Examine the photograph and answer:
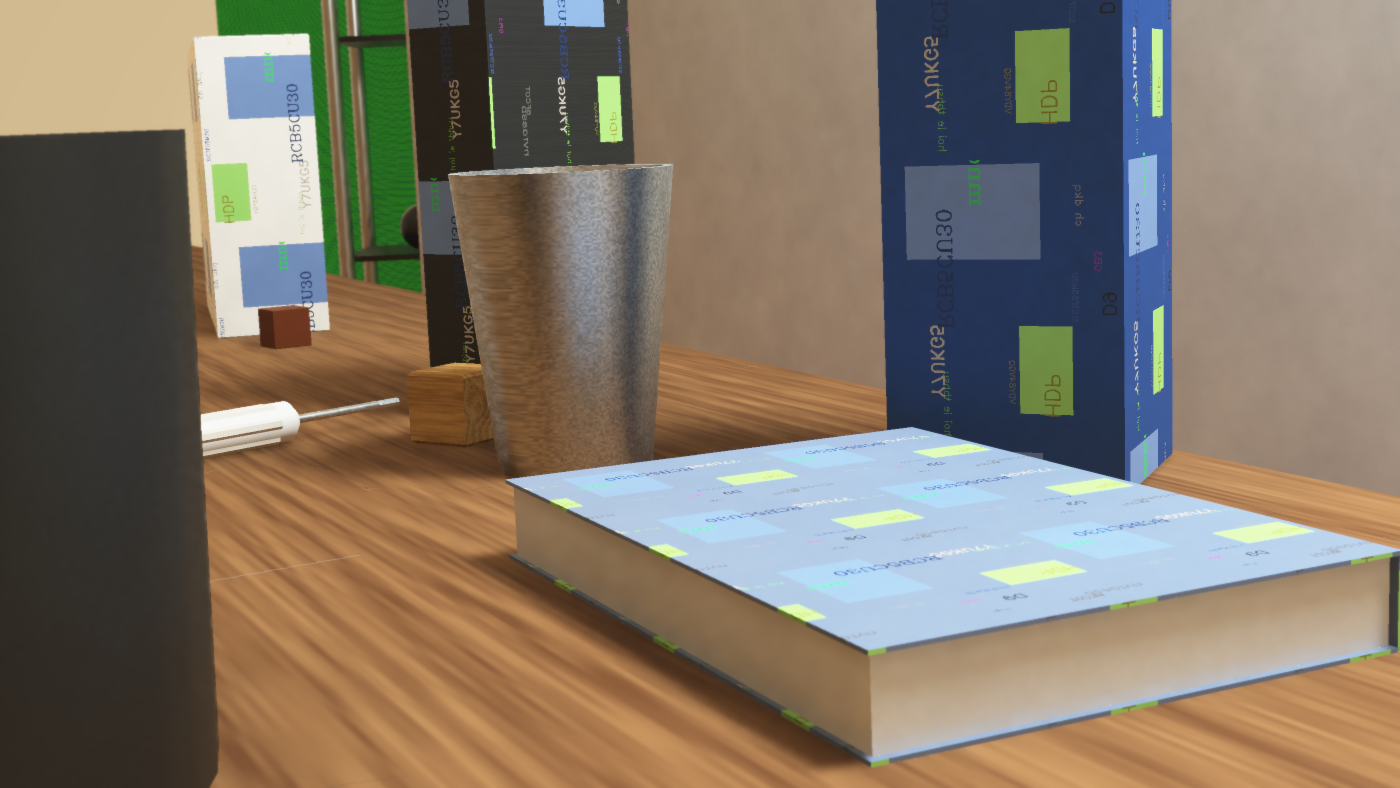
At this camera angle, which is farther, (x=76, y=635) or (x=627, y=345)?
(x=627, y=345)

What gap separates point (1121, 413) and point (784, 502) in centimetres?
12.9

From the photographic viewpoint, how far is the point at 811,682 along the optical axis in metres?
0.34

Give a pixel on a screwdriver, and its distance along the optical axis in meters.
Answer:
[265, 425], 0.662 meters

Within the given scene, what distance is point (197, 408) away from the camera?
12.73 inches

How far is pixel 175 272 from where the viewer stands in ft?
1.01

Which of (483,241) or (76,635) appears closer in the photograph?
(76,635)

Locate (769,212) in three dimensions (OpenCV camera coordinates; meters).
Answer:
(0.052, -0.137, 1.390)

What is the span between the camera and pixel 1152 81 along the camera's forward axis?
54.3 cm

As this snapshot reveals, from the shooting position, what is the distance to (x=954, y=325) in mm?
538

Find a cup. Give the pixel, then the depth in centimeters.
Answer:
[567, 308], 57.3 centimeters

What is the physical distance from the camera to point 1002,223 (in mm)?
527

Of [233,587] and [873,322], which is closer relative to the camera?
[233,587]

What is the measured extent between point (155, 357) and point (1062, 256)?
0.971 ft

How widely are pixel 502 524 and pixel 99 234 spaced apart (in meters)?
0.26

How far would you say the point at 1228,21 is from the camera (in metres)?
0.94

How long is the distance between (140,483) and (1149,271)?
342 mm

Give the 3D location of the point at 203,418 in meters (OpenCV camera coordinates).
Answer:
(-0.175, 0.009, 0.648)

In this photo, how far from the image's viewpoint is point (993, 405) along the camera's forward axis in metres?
0.54
